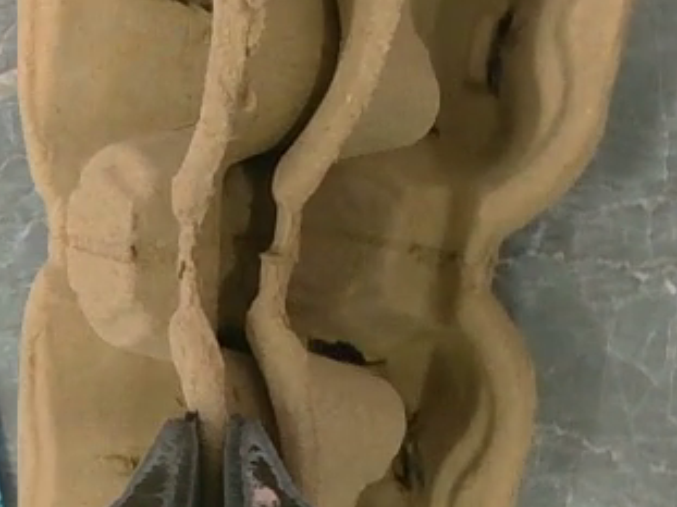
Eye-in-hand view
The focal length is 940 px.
Input: Where along the depth axis is the brown pulp cup carrier at (312, 127), counting from the camera (cm)? Say it as you would aloud.
Output: fifteen centimetres
Input: Where along the depth axis is the point at (7, 249), counting from the camera (cm)? Say it as you would aloud.
Output: thirty-three centimetres
Input: Where along the depth axis is the point at (453, 203), counting from the camera (cm)? Say it as you would aloud.
Output: twenty-three centimetres
Input: Where along the depth axis is the point at (99, 216), counting from the camera (cm)? Say it as you would aloud.
Output: sixteen centimetres
Input: Where along the depth axis is the point at (303, 64), counting from the camera (cm)? Say it as you would aloud.
Output: fifteen centimetres
Input: Where along the depth axis is the point at (673, 255), counting from the camera (cm)? Say it as you would aloud.
Output: twenty-seven centimetres
